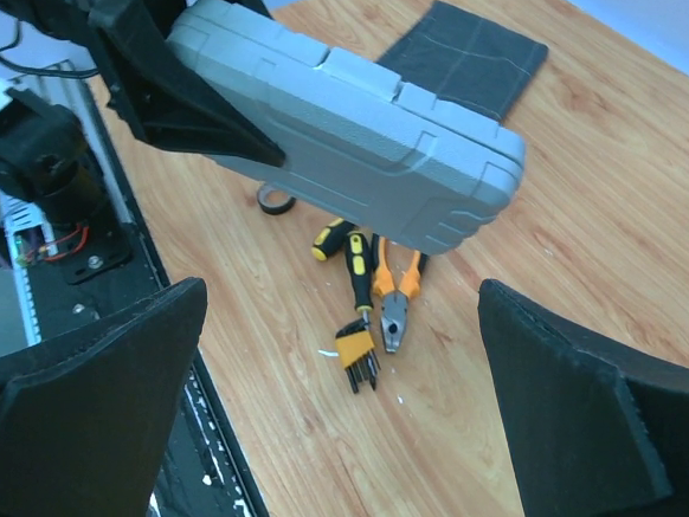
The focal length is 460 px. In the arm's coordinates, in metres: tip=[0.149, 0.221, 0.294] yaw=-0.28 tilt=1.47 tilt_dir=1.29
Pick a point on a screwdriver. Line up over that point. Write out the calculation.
Screwdriver: at (333, 236)
Going straight down, the gripper lands at: (361, 445)
Error right in the image ≈ -0.029 m
Error up in the image ≈ 0.195 m
Image right, in the arm's axes = (cos(yaw), sin(yaw)) = (cos(-0.28), sin(-0.28)) = (0.961, -0.276)
Image up, in the arm's axes = (-sin(yaw), cos(yaw)) = (0.276, 0.961)
Move = error right * image right + error up * image up = -0.029 * (0.961, -0.276) + 0.195 * (0.276, 0.961) = (0.026, 0.195) m
New position = tip + move = (0.149, 0.221) + (0.026, 0.195) = (0.175, 0.416) m
Distance to move = sqrt(0.026^2 + 0.195^2) = 0.197 m
Lined up before the move (within 0.02 m)? 0.197 >= 0.02, so no
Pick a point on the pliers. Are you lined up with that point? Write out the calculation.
Pliers: at (395, 298)
Going straight down, the gripper lands at: (361, 445)
Error right in the image ≈ 0.033 m
Error up in the image ≈ 0.127 m
Image right, in the arm's axes = (cos(yaw), sin(yaw)) = (cos(-0.28), sin(-0.28)) = (0.961, -0.276)
Image up, in the arm's axes = (-sin(yaw), cos(yaw)) = (0.276, 0.961)
Move = error right * image right + error up * image up = 0.033 * (0.961, -0.276) + 0.127 * (0.276, 0.961) = (0.067, 0.113) m
New position = tip + move = (0.149, 0.221) + (0.067, 0.113) = (0.216, 0.334) m
Distance to move = sqrt(0.067^2 + 0.113^2) = 0.131 m
Lined up (within 0.02 m)? 0.131 >= 0.02, so no
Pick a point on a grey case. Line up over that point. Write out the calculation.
Grey case: at (399, 161)
Going straight down, the gripper lands at: (361, 445)
Error right in the image ≈ 0.024 m
Error up in the image ≈ 0.092 m
Image right, in the arm's axes = (cos(yaw), sin(yaw)) = (cos(-0.28), sin(-0.28)) = (0.961, -0.276)
Image up, in the arm's axes = (-sin(yaw), cos(yaw)) = (0.276, 0.961)
Move = error right * image right + error up * image up = 0.024 * (0.961, -0.276) + 0.092 * (0.276, 0.961) = (0.048, 0.082) m
New position = tip + move = (0.149, 0.221) + (0.048, 0.082) = (0.197, 0.303) m
Distance to move = sqrt(0.048^2 + 0.082^2) = 0.095 m
Lined up before the move (within 0.02 m)? 0.095 >= 0.02, so no
